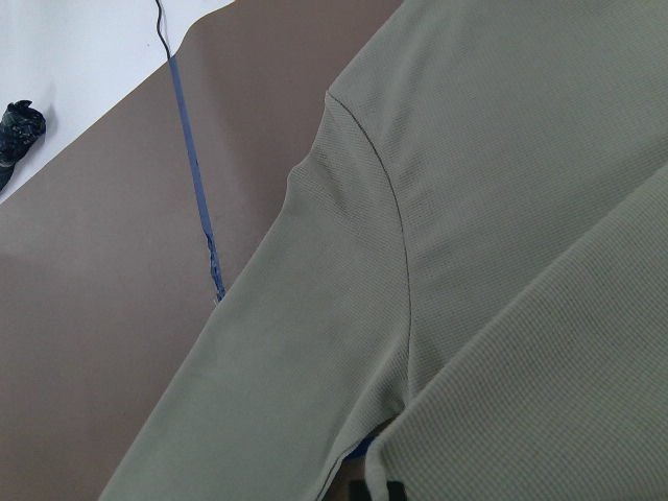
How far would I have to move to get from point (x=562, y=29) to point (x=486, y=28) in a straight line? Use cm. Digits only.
4.7
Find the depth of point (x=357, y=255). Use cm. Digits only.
34.2
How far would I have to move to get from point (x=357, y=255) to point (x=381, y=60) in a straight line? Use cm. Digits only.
14.6
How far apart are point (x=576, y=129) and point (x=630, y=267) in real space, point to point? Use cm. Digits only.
10.3
